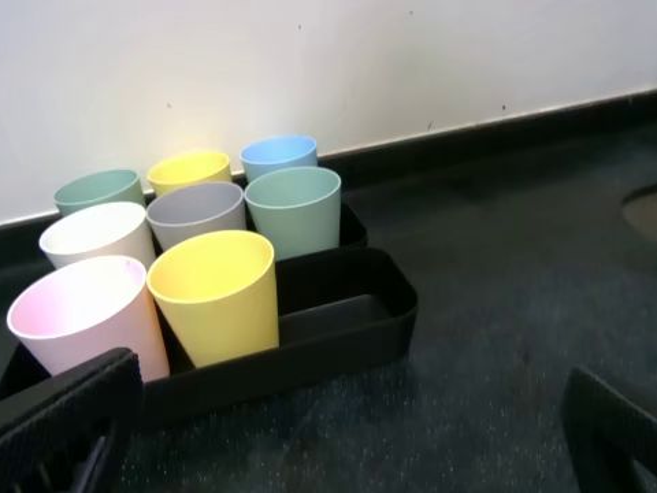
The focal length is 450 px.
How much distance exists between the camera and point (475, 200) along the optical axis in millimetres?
472

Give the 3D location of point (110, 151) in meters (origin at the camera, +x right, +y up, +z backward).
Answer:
(-0.217, 0.094, -0.439)

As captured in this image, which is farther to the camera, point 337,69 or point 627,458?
point 337,69

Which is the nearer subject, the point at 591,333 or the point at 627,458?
the point at 627,458

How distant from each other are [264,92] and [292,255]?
0.194 metres

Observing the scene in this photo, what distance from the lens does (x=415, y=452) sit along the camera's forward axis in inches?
9.50

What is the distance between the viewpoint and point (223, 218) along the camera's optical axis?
0.331m

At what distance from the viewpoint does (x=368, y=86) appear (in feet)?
1.558

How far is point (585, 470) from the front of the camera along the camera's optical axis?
0.082 metres

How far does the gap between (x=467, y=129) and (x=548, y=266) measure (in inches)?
8.64

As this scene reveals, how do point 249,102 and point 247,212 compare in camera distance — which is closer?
point 247,212

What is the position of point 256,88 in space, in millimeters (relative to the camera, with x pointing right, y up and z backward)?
(-72, 158, -444)

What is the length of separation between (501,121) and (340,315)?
0.343m

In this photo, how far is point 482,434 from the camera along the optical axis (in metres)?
0.245

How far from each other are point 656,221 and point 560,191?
0.301 ft

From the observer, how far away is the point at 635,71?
0.563 m

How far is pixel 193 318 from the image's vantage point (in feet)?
0.787
